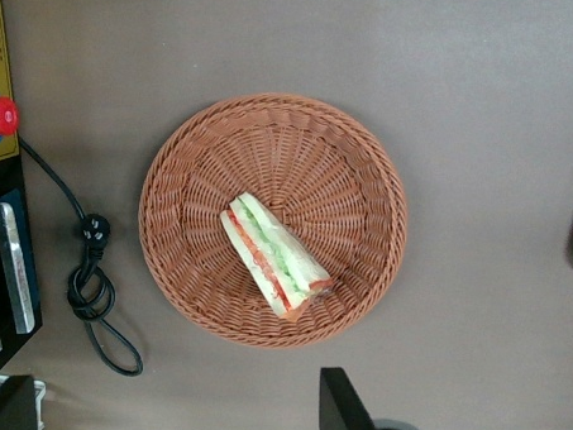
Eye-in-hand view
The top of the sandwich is 13 cm above the table.
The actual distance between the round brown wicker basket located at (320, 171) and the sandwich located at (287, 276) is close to 14 cm.
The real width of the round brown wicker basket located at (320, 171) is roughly 29 cm.
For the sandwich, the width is 6 cm.
